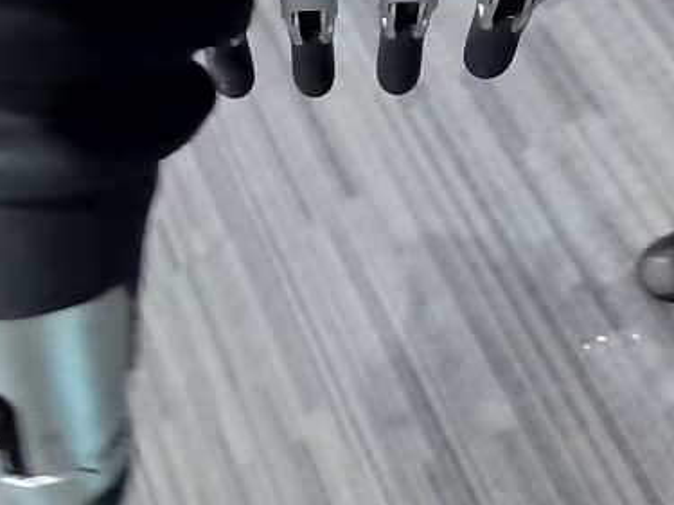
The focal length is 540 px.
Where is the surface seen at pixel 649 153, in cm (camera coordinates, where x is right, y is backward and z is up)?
(31.3, -55.2, 10.0)

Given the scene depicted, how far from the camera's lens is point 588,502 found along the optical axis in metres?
0.576

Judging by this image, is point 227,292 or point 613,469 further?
point 227,292

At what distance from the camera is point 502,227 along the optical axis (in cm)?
61.5

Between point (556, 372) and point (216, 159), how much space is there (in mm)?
555

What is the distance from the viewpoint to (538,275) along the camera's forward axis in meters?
0.597

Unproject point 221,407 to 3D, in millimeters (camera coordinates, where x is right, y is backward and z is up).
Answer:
(-169, -817, -225)

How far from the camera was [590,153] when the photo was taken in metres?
0.571

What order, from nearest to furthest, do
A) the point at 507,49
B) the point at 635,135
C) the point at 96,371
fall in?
the point at 96,371
the point at 507,49
the point at 635,135

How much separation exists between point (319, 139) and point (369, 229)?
148 mm

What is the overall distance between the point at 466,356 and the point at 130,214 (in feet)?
1.883

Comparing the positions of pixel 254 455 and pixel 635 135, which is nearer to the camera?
pixel 635 135

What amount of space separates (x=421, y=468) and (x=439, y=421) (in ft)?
0.197

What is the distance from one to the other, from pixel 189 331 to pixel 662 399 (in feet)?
2.048

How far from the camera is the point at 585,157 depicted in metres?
0.573

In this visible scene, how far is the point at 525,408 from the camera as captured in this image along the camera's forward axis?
1.983 feet

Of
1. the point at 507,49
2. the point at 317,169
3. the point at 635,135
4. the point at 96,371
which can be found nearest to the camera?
the point at 96,371

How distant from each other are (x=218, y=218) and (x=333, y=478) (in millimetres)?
399

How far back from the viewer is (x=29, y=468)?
0.451ft

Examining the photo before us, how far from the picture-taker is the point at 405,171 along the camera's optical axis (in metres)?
0.674

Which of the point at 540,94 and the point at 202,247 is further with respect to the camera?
the point at 202,247

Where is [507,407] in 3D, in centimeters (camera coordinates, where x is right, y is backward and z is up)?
(18.4, -61.3, -16.5)

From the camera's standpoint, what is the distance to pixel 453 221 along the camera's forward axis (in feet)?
2.109
